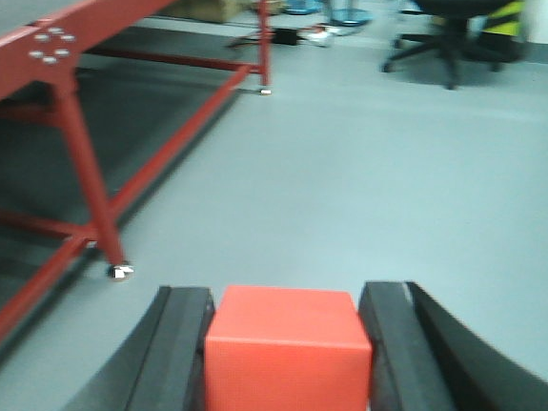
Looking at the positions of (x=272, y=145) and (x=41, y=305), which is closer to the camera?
(x=41, y=305)

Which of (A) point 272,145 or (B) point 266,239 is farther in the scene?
(A) point 272,145

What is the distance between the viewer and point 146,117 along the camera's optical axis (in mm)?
2285

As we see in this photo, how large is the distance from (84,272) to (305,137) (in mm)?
1086

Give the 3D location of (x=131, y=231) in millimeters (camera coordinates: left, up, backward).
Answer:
(498, -88, -1651)

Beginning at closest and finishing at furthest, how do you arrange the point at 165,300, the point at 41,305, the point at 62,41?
the point at 165,300
the point at 62,41
the point at 41,305

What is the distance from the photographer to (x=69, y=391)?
116.9 centimetres

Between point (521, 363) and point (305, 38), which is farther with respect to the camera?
point (305, 38)

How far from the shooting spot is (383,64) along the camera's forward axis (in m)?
2.754

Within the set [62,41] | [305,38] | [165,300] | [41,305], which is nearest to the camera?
[165,300]

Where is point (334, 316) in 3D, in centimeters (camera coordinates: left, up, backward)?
(-1.4, -2.5, -10.9)

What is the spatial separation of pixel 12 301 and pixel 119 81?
173.2 centimetres

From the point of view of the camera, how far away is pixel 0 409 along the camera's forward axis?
3.776 feet

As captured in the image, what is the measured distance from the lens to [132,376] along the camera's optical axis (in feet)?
0.283

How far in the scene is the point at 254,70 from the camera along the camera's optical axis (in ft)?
8.096

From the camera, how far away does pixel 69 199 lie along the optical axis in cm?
178.3

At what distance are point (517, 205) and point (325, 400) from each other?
5.841 feet

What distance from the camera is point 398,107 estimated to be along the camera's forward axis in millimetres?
2300

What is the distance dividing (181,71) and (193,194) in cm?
122.2

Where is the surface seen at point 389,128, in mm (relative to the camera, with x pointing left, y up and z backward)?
(-529, 357, -2144)

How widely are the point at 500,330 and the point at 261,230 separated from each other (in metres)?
0.778

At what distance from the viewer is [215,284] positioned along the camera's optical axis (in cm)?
142.7

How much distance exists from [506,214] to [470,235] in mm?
186
